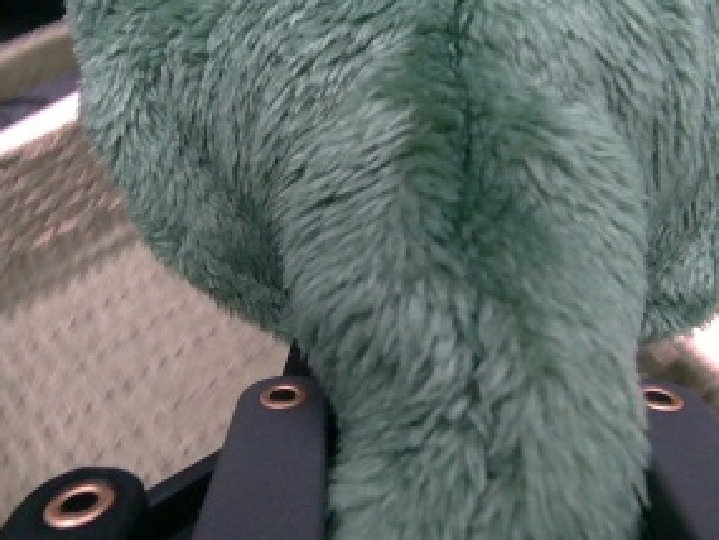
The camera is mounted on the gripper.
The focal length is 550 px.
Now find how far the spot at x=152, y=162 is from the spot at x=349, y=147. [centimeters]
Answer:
3 cm.
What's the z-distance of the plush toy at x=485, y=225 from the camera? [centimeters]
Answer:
7 cm.
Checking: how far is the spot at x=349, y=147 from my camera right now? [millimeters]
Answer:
73 mm.
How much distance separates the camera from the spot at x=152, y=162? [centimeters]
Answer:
9 cm.
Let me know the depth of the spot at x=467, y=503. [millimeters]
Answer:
61 mm.
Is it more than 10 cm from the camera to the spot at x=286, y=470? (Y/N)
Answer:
N.
